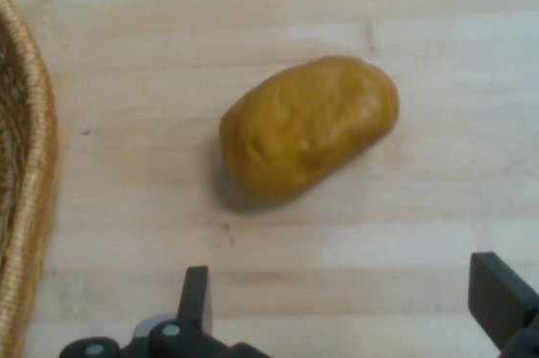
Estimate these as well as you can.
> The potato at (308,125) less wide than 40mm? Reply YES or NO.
NO
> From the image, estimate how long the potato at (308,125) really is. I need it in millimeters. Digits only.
89
